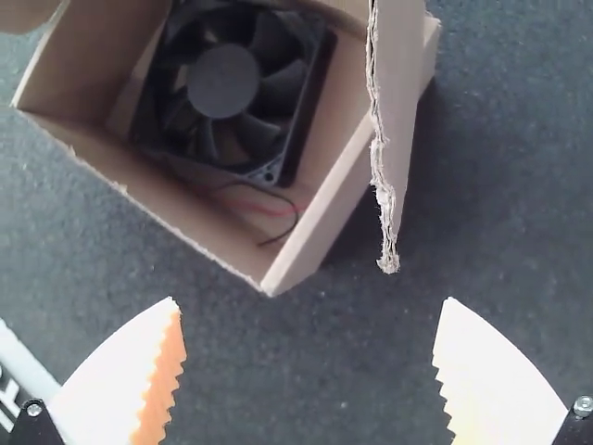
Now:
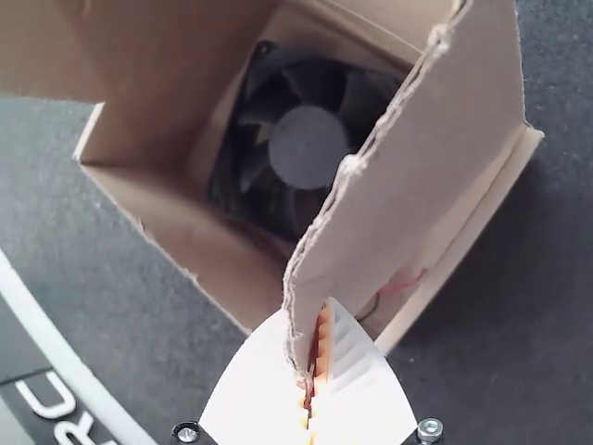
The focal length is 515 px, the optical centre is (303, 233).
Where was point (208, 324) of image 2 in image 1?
[126, 273]
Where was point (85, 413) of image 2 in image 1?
[11, 381]
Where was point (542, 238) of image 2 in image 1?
[447, 169]
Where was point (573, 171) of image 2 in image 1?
[474, 107]
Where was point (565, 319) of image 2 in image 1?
[477, 246]
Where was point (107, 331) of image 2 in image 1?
[30, 291]
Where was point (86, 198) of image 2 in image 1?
[14, 161]
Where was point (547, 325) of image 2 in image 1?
[458, 253]
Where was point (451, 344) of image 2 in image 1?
[363, 275]
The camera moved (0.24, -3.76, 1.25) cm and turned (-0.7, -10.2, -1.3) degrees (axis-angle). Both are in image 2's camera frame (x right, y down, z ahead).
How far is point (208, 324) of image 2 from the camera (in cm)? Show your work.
In image 1: (126, 273)
Lens distortion: too large to triangulate
Depth ≈ 31.0 cm
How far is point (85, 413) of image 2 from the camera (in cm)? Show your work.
In image 1: (11, 381)
Lens distortion: too large to triangulate
Depth ≈ 36.7 cm
